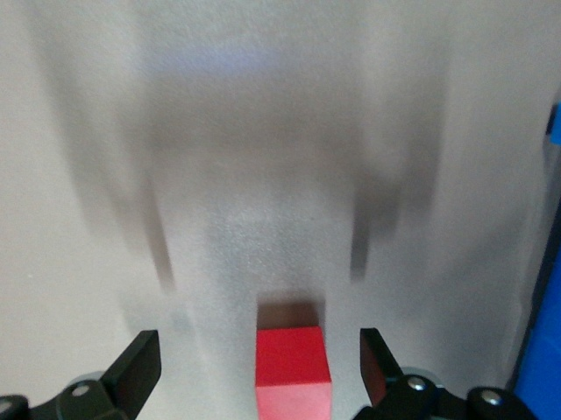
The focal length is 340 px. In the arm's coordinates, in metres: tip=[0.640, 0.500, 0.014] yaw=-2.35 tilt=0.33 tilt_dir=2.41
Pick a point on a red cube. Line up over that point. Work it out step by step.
Red cube: pixel (293, 380)
Going straight down, the gripper lands at: (261, 311)
Offset right in the picture ≈ 0.015 m
Offset up in the picture ≈ -0.008 m
Picture right, in the arm's axes = (cos(yaw), sin(yaw)) = (cos(-2.35), sin(-2.35)) = (-0.703, -0.711)
Picture up, in the arm's axes = (-sin(yaw), cos(yaw)) = (0.711, -0.703)
Move = offset right × picture right + offset up × picture up = 0.015 × (-0.703, -0.711) + (-0.008) × (0.711, -0.703) = (-0.016, -0.005) m
New position = tip + move = (0.640, 0.500) + (-0.016, -0.005) = (0.624, 0.495) m
Length of the move = √((-0.016)² + (-0.005)²) = 0.017 m
Lined up before the move (within 0.02 m)? 0.017 < 0.02, so yes
